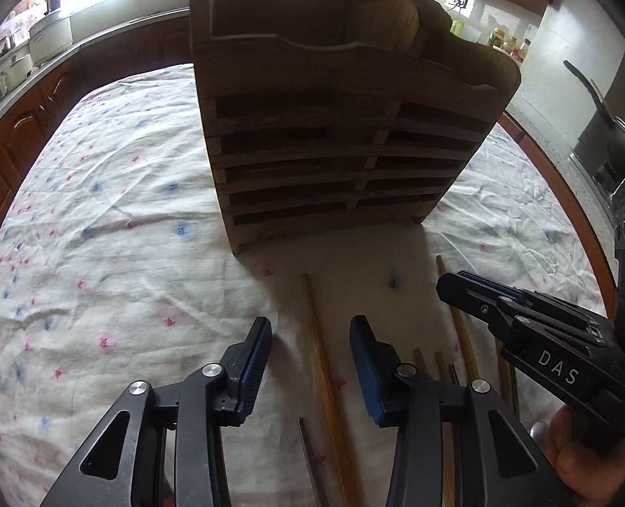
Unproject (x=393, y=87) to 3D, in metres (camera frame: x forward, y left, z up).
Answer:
(0.078, -0.030, 0.061)

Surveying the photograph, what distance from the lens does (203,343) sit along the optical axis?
11.7cm

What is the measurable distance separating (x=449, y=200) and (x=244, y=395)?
216 mm

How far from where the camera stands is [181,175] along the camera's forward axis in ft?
0.553

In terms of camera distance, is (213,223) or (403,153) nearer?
(403,153)

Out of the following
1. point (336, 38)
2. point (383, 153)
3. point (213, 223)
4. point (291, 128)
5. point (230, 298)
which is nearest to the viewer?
point (336, 38)

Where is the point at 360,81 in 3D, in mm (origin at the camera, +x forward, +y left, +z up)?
(73, -17, 60)

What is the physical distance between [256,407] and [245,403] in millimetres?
45

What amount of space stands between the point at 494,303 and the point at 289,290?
11.4 cm

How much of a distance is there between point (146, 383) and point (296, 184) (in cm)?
10.1

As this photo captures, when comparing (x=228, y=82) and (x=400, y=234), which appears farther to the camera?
(x=400, y=234)

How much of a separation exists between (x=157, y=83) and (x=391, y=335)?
403 mm

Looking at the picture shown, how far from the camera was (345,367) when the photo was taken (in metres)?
0.122

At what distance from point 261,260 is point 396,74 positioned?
117mm

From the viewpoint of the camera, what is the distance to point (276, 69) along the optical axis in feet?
0.206

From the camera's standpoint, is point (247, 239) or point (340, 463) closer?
point (340, 463)

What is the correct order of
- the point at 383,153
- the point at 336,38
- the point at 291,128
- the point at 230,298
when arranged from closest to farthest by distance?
the point at 336,38 → the point at 291,128 → the point at 383,153 → the point at 230,298

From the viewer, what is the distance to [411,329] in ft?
0.454

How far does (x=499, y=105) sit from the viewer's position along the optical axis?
0.297ft

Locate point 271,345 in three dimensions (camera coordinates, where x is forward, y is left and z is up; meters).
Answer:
(0.120, 0.020, -0.045)

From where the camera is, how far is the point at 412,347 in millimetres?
133

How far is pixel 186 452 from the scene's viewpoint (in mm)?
42

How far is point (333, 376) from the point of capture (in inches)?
4.70
